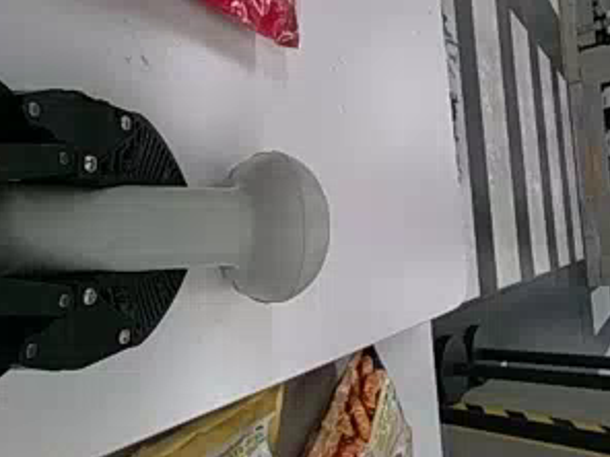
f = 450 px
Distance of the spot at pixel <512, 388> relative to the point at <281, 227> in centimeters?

About 247.4 cm.

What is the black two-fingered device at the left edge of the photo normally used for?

Grasping and holding objects

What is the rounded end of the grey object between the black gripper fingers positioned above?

A white tabletop

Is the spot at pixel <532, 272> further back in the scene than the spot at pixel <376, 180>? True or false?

True.

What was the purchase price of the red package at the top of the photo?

The photo does not show what the red package cost, so its price cannot be determined.

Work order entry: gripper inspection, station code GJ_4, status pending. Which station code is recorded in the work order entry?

The station code recorded in the work order entry is GJ_4.

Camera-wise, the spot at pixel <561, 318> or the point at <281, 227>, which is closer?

The point at <281, 227>.

